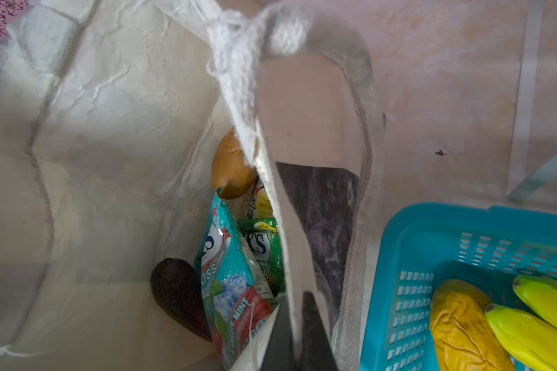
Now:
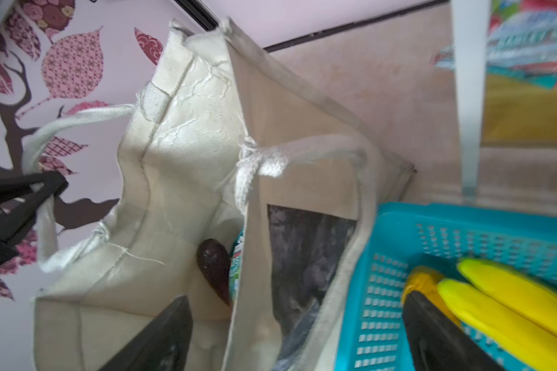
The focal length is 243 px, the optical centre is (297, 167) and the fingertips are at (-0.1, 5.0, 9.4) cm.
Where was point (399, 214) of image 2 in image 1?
[439, 221]
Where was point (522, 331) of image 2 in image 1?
out of view
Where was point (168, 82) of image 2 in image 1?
[75, 0]
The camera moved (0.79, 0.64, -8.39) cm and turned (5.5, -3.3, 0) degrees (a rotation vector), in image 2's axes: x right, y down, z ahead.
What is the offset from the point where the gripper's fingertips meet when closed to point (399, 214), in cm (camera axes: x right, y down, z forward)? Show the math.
Same point in image 1: (439, 221)
Lens distortion: small
With the camera's turn undone = (439, 221) rotated by (-5.5, 3.3, 0) degrees = (463, 249)
Shift in x = 463 − 399 = 64 px
Pixels from centre = 463 − 297 = 166 px
Depth = (focal length × move right − pixels from centre × move ahead) / shift = (243 × 0.79 − 166 × (-8.39)) / 64 = (191.97 − (-1392.74)) / 64 = 1584.71 / 64 = 24.8 cm
Right of the camera ≈ 10.4 cm
Down from the camera ≈ 4.4 cm
From the fingertips = (right, down, depth) − fingertips = (10.4, 4.4, 24.8) − (-0.1, 5.0, 9.4) = (10.5, -0.6, 15.4) cm
Between the fingers? no
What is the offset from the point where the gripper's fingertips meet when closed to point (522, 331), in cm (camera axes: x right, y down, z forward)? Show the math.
Same point in image 1: out of view, so can't triangulate
Depth by eye ≈ 21.2 cm
Right of the camera ≈ 19.7 cm
Down from the camera ≈ 13.5 cm
From the fingertips = (right, down, depth) − fingertips = (19.7, 13.5, 21.2) − (-0.1, 5.0, 9.4) = (19.8, 8.5, 11.8) cm
Between the fingers? no
